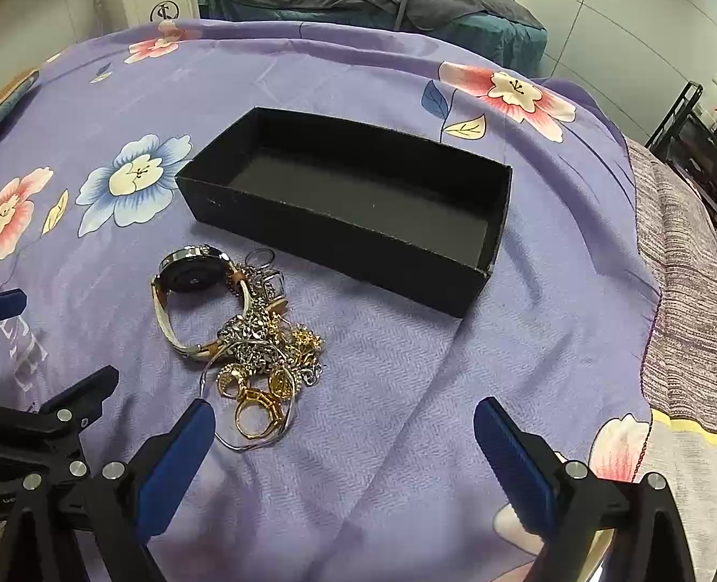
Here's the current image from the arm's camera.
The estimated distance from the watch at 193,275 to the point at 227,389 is 0.068 m.
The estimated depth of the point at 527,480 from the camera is 0.070 m.
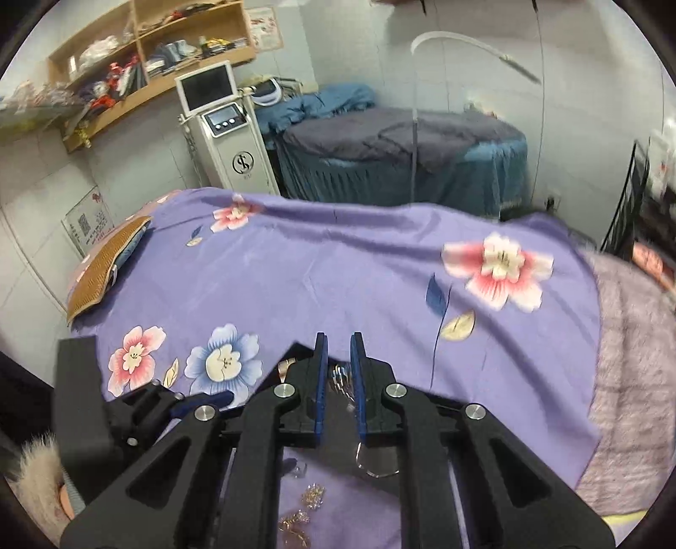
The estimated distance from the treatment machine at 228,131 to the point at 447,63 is 1.288 m.
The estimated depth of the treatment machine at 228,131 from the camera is 1.210 m.
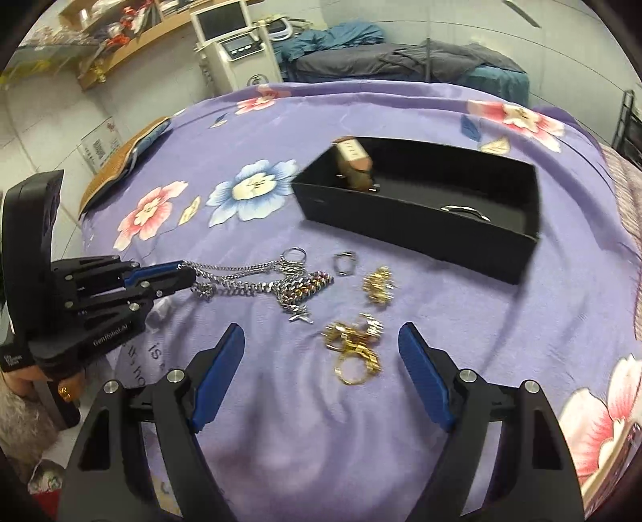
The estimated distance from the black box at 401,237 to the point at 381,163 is 0.108 m.
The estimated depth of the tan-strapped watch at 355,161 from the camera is 0.181 m.
